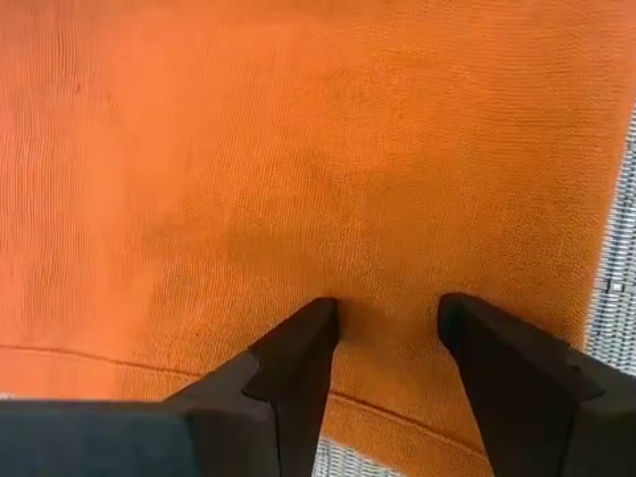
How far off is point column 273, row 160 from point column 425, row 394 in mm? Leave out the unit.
71

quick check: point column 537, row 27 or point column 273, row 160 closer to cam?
point column 537, row 27

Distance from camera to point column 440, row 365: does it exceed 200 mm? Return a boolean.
false

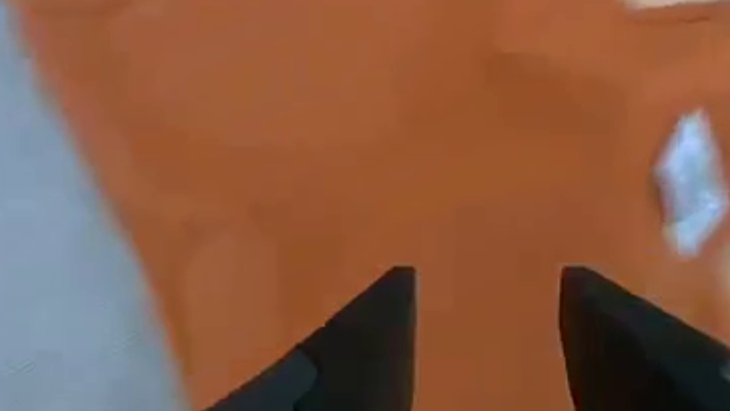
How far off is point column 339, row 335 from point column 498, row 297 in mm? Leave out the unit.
148

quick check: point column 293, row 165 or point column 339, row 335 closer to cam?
point column 339, row 335

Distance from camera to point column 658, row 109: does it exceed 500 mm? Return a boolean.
false

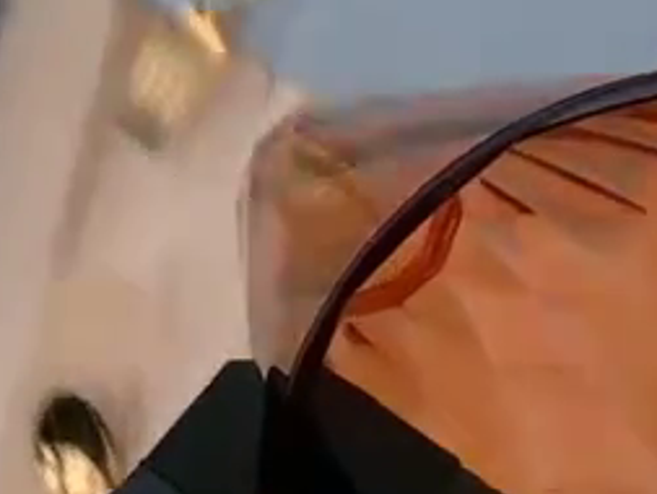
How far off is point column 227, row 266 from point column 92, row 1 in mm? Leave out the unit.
130

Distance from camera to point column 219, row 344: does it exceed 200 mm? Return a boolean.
true

